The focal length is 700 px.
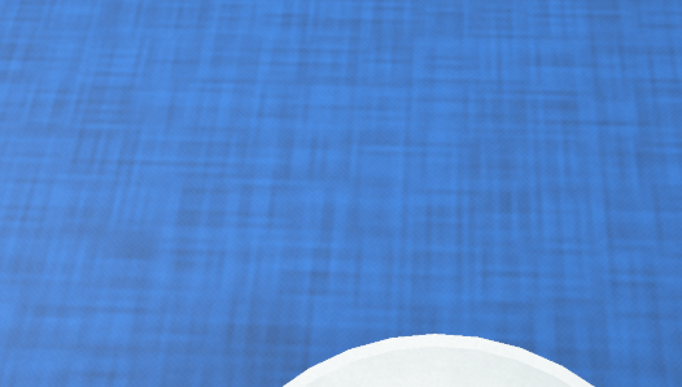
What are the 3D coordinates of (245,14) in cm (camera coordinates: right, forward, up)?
(-3.3, 25.0, 6.2)

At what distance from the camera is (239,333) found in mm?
200

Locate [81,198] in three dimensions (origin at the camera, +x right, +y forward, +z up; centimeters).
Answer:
(-8.0, 22.4, -0.2)

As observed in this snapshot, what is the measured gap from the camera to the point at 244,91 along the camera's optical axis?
23.6cm

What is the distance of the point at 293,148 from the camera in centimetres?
22.5

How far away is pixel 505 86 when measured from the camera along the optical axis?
228 mm

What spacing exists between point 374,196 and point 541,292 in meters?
0.057

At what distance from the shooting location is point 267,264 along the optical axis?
0.684ft

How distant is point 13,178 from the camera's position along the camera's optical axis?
22.9cm

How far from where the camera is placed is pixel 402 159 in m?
0.220

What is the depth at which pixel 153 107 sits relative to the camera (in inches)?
9.31

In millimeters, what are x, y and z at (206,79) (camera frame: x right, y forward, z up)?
(-44, 239, 38)

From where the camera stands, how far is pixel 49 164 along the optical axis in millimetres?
230
